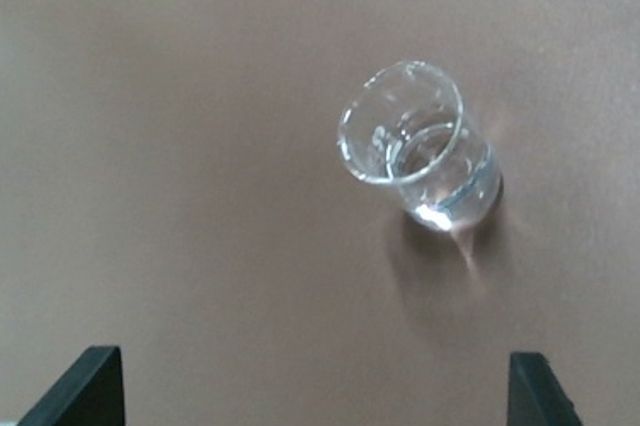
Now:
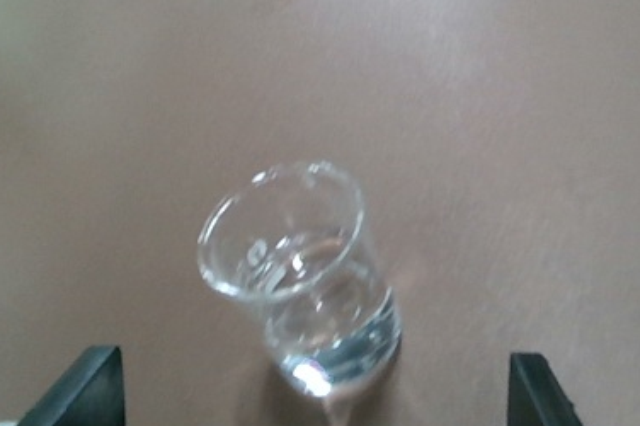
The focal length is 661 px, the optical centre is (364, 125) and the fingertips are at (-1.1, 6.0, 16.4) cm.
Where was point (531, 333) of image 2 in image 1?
[606, 158]
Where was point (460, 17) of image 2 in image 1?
out of view
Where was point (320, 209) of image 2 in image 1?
[421, 93]
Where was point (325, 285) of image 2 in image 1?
[444, 160]
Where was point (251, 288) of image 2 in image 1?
[382, 165]
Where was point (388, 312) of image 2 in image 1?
[489, 159]
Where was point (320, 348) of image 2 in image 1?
[442, 198]
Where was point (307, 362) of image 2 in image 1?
[433, 208]
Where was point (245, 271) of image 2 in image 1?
[373, 152]
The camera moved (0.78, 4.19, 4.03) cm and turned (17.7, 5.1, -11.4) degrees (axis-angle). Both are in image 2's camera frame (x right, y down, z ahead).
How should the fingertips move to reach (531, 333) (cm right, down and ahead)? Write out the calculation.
Match in image 1: (606, 158)
Lens distortion: small
Corrected for the turn = (606, 158) rotated by (-17.7, -5.1, 11.4) degrees = (524, 413)
Shift in y = 413 - 333 = 80 px
Pixels from centre = 413 - 125 = 288 px
Depth = (focal length · move down - pixels from centre · move ahead) / shift = (661 · 4.19 - 288 · 4.03) / 80 = (2769.59 - 1160.64) / 80 = 1608.95 / 80 = 20.1 cm
Right of the camera = (x - centre x) · depth / focal length = (531 - 364) · 20.1 / 661 = 5.1 cm
Down from the camera = (y - centre y) · depth / focal length = (333 - 125) · 20.1 / 661 = 6.3 cm
From the fingertips = (right, down, depth) - fingertips = (5.1, 6.3, 20.1) - (-1.1, 6.0, 16.4) = (6.2, 0.3, 3.7) cm
Would the fingertips close on that exact spot? no
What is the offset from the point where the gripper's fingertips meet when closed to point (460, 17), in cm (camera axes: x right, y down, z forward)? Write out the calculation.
Match in image 1: out of view, so can't triangulate
Depth by eye ≈ 34.1 cm
Right of the camera = (x - centre x) · depth / focal length = (460 - 364) · 34.1 / 661 = 5.0 cm
Down from the camera = (y - centre y) · depth / focal length = (17 - 125) · 34.1 / 661 = -5.6 cm
From the fingertips = (right, down, depth) - fingertips = (5.0, -5.6, 34.1) - (-1.1, 6.0, 16.4) = (6.1, -11.6, 17.7) cm
Would the fingertips close on that exact spot? no
